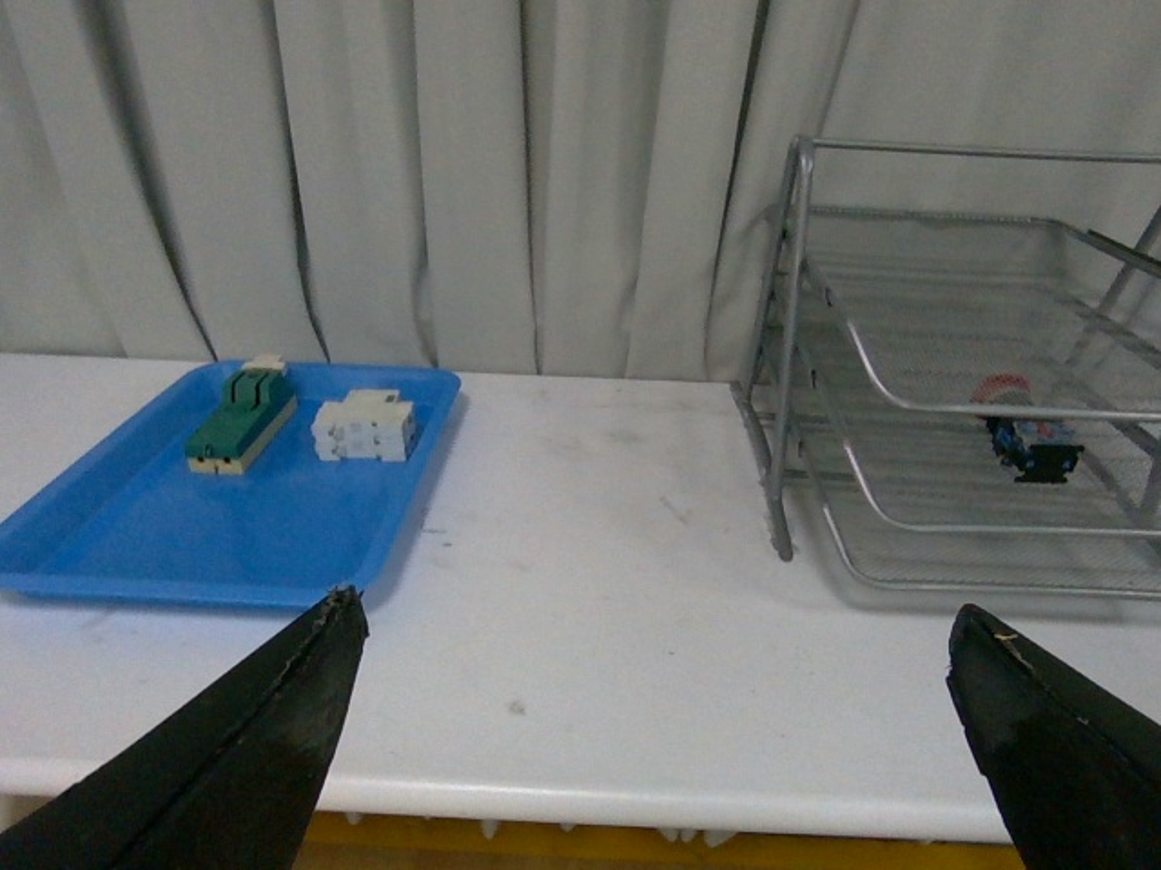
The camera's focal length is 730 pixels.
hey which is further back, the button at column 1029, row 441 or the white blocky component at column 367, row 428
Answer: The white blocky component.
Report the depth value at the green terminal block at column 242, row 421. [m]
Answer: Roughly 0.597 m.
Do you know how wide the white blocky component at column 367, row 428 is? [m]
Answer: Roughly 0.082 m.
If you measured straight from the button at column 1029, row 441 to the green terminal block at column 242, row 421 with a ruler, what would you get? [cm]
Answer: Roughly 60.3 cm.
